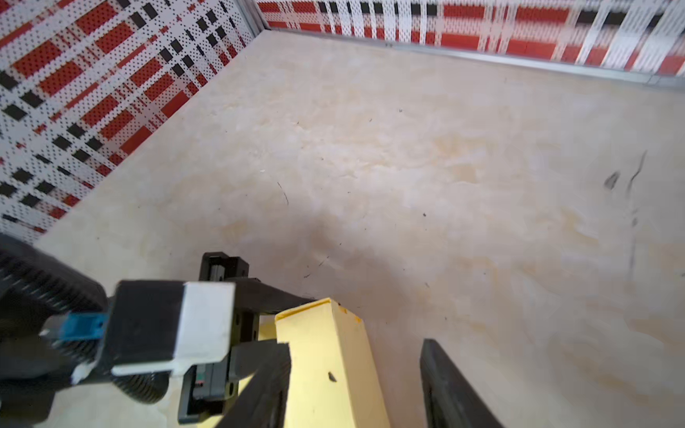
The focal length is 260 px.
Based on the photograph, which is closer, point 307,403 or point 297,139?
point 307,403

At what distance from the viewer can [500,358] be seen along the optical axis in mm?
225

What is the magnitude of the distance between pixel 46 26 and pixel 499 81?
0.736 meters

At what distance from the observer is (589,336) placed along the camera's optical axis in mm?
214

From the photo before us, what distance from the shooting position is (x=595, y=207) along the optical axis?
0.258 meters

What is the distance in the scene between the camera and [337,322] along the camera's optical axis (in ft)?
0.580

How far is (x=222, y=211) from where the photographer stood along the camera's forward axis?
40.4 centimetres

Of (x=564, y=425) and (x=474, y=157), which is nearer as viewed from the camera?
(x=564, y=425)

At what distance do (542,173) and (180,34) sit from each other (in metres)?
0.742

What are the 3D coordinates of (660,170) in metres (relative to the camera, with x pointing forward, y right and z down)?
(0.256, 0.328, -0.043)

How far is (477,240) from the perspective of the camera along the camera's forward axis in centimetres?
27.7

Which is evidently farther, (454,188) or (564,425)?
(454,188)

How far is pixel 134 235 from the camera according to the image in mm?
435

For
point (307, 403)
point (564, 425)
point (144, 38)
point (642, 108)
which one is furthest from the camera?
point (144, 38)

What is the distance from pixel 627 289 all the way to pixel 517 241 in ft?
0.291

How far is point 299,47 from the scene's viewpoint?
0.577m

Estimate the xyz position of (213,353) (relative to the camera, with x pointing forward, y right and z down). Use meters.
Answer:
(0.114, -0.054, 0.055)

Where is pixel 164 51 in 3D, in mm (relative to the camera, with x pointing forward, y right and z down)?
(586, -389, -333)

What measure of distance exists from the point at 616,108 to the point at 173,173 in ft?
2.159

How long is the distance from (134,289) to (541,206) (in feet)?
1.124

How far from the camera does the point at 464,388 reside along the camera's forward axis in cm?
7.1

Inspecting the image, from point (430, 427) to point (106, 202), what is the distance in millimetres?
622

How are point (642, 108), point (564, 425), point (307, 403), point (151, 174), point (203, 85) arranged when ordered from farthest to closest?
point (203, 85), point (151, 174), point (642, 108), point (564, 425), point (307, 403)
